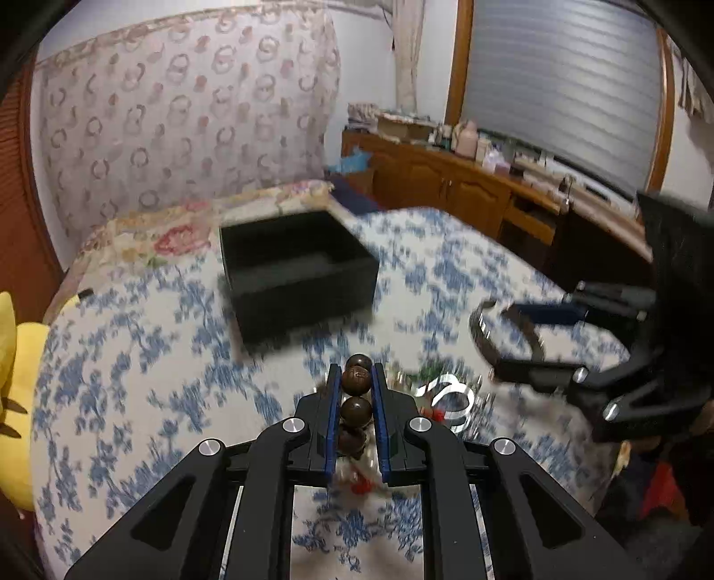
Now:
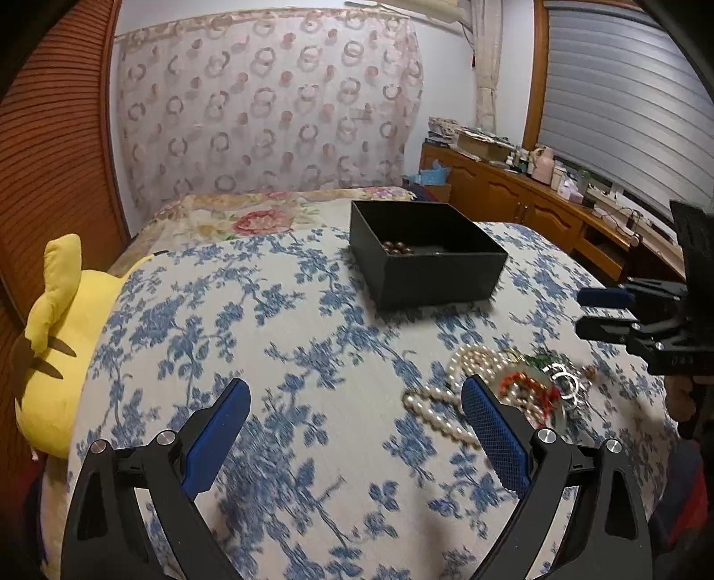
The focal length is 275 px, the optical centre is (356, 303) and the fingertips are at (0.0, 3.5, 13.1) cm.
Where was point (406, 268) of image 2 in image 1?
[255, 302]
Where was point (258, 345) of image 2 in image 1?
[142, 394]
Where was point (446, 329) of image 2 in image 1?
[313, 352]
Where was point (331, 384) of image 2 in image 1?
[199, 428]
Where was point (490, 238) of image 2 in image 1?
[362, 245]
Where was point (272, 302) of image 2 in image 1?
[153, 347]
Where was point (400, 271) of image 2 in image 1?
[250, 306]
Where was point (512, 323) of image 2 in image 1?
[397, 332]
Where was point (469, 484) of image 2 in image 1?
[334, 520]
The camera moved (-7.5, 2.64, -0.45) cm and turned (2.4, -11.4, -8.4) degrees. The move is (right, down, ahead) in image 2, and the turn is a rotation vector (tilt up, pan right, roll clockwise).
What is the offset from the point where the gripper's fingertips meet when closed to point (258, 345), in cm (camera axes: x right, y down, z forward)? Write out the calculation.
In image 1: (142, 394)
Lens distortion: too large to triangulate
Depth ~ 20.2 cm
Right of the camera ~ -7.6 cm
Down from the camera ~ 3.3 cm
From the fingertips = (right, down, depth) - fingertips = (-7.6, 3.3, 20.2) - (0.0, 3.5, 13.1) = (-7.6, -0.2, 7.1) cm
Between the fingers? no
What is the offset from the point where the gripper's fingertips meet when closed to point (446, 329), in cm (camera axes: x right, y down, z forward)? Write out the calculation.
In image 1: (313, 352)
Lens distortion: small
With the camera's turn undone = (313, 352) rotated by (-2.4, 11.4, 8.4) degrees = (360, 360)
Disparity in x = 360 - 446 = -86 px
Pixels from centre = 360 - 356 = 4 px
Depth = (focal length * move right - pixels from centre * move ahead) / disparity = (275 * (-7.5) - 4 * (-0.45)) / (-86) = (-2062.5 - (-1.8)) / (-86) = -2060.7 / (-86) = 24.0 cm
Right of the camera ~ 8.1 cm
Down from the camera ~ 2.3 cm
From the fingertips = (right, down, depth) - fingertips = (8.1, 2.3, 24.0) - (0.0, 3.5, 13.1) = (8.1, -1.2, 10.9) cm
Between the fingers? no
